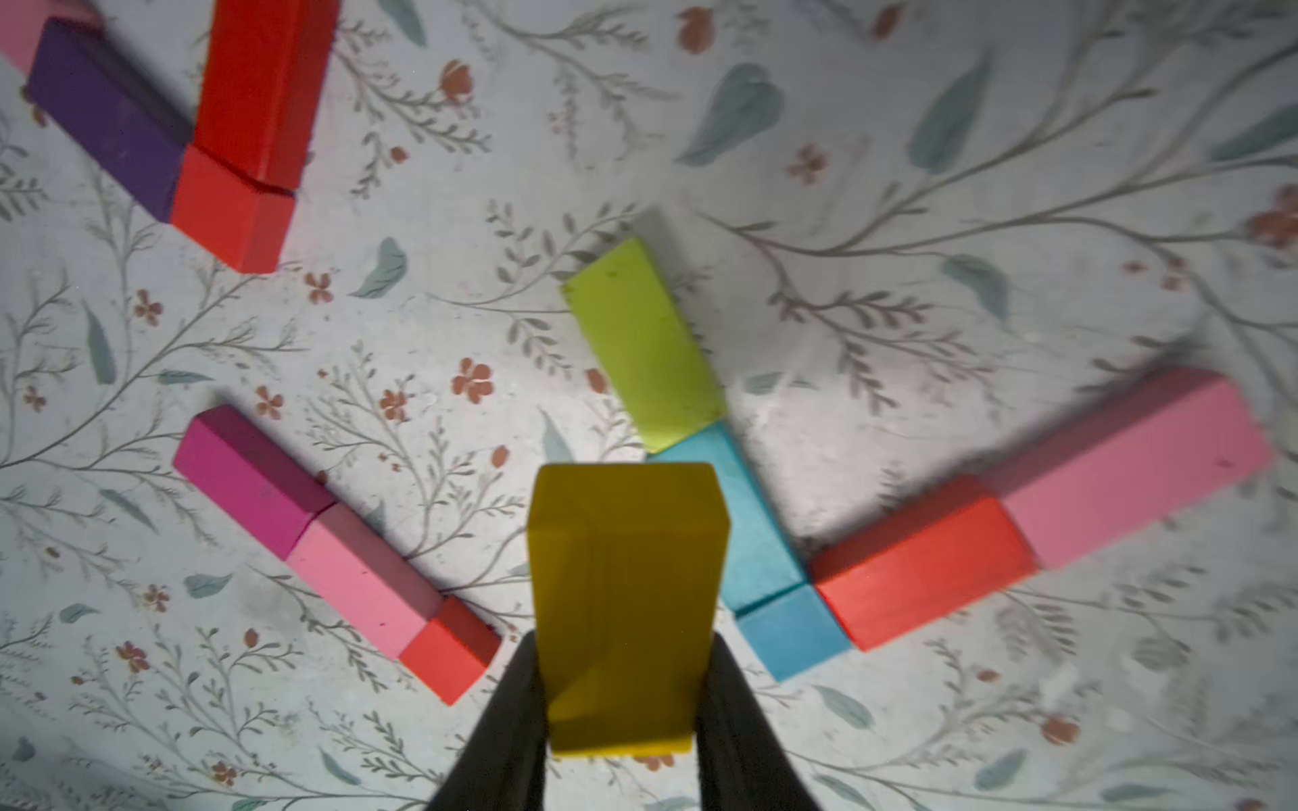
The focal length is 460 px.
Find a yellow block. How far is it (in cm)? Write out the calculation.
Location: (624, 697)
Endpoints: (536, 610), (714, 609)
Span in the image = √((714 - 536)² + (610 - 609)²) = 178 px
Physical span ≈ 2.9 cm
Depth = focal length · physical span / span in the image = 460 · 2.9 / 178 = 7.5 cm
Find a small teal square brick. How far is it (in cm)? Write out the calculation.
Location: (791, 629)
Endpoints: (755, 652), (831, 612)
Span in the image = √((831 - 755)² + (652 - 612)²) = 86 px
Physical span ≈ 2.9 cm
Depth = focal length · physical span / span in the image = 460 · 2.9 / 86 = 15.5 cm
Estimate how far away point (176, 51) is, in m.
0.161
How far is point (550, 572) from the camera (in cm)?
7.0
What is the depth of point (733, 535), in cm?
15.3
